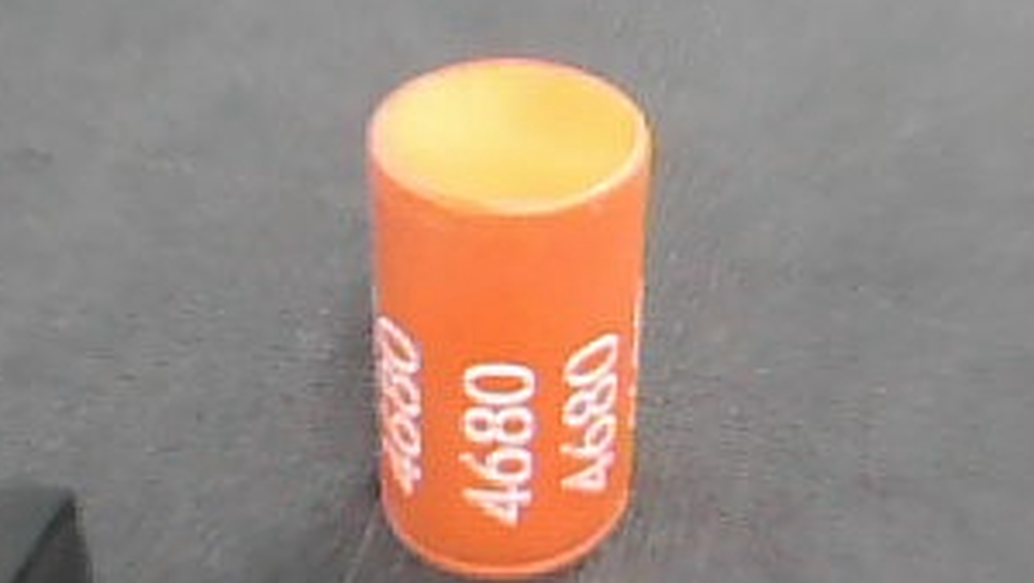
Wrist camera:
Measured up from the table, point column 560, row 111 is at 3.1 inches.
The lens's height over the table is 8.9 inches.
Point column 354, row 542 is 0.0 inches above the table.
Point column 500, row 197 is 3.1 inches above the table.
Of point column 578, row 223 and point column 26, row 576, point column 26, row 576 is higher.
